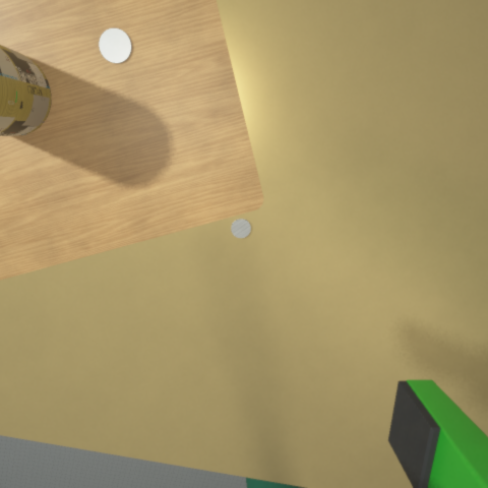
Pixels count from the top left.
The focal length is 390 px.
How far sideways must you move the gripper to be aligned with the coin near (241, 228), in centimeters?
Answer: 3.3 cm to the right
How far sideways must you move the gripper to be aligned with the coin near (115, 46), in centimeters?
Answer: 7.2 cm to the left
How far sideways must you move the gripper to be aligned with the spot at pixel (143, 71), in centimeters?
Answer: 5.0 cm to the left
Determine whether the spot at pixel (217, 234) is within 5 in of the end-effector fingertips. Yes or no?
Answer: No
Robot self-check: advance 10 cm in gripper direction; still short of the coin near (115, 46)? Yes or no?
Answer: Yes
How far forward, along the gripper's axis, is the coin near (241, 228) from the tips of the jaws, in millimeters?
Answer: About 269 mm
